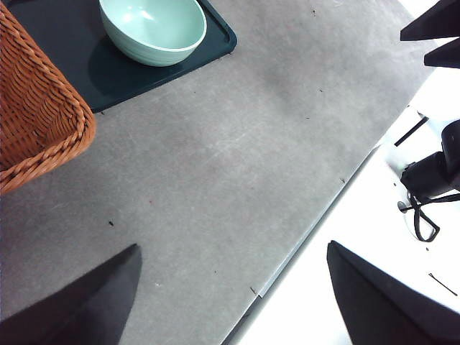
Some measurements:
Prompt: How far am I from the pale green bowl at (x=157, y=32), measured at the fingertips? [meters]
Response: 0.381 m from the fingertips.

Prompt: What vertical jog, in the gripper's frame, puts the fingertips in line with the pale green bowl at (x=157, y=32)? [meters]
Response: Shift 0.093 m up.

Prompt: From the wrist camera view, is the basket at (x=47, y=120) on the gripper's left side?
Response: Yes.

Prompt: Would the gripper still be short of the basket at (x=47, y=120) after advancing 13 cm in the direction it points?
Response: Yes.

